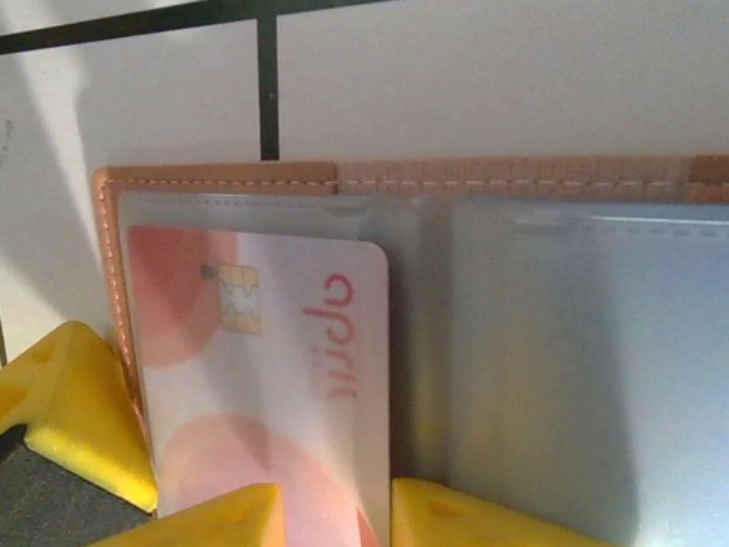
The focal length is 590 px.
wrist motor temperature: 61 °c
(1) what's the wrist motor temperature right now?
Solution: 61 °c
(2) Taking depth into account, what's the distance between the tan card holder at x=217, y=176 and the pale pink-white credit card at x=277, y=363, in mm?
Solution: Around 33 mm.
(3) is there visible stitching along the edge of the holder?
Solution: yes, there is
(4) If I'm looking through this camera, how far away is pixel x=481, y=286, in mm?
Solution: Somewhere near 74 mm.
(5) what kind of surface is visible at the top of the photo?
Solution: it's a surface of pale tiles with dark lines between them.
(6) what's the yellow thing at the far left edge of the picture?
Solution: part of the gripper
